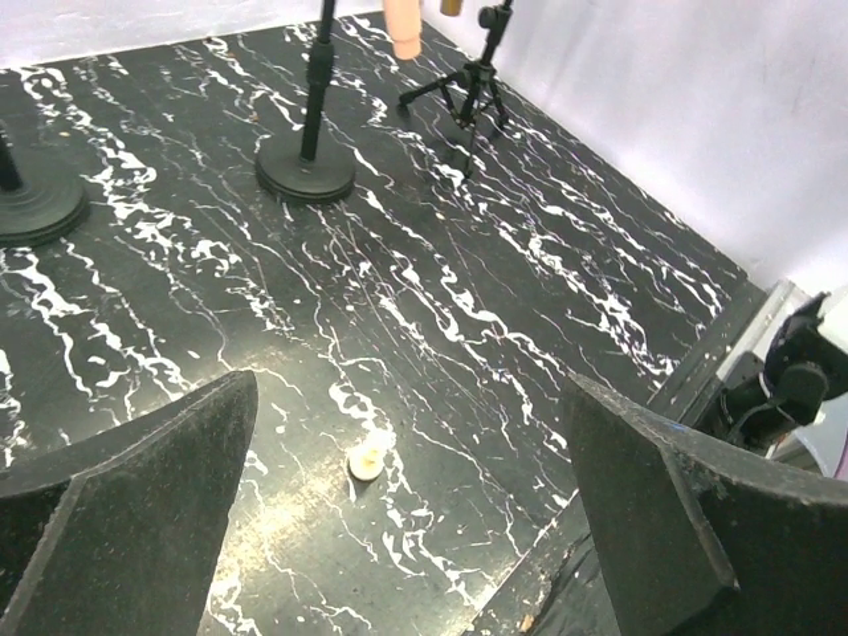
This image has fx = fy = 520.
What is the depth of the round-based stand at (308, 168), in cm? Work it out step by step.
True size ~ 10.7 cm
Edge pixels: (256, 168), (354, 168)
Size in the image = 354 - 256 = 98 px
Depth = focal length * true size / size in the image = 520 * 10.7 / 98 = 56.8 cm
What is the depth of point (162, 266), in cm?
45.9
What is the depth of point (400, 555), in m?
0.375
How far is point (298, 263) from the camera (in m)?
0.503
